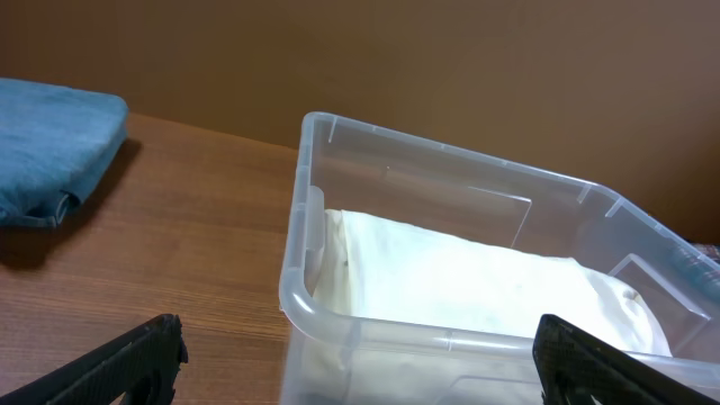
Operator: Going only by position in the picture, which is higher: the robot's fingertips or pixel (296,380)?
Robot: the robot's fingertips
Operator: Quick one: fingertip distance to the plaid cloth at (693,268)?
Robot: 40 cm
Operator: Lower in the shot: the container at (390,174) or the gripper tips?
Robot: the gripper tips
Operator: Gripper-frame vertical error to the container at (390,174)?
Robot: 8 cm down
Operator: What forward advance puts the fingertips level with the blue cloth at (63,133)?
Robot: 29 cm
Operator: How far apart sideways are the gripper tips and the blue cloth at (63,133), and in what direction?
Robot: 30 cm to the left
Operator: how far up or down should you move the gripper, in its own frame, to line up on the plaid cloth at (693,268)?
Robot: 13 cm down
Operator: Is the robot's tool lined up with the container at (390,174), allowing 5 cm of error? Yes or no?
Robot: no
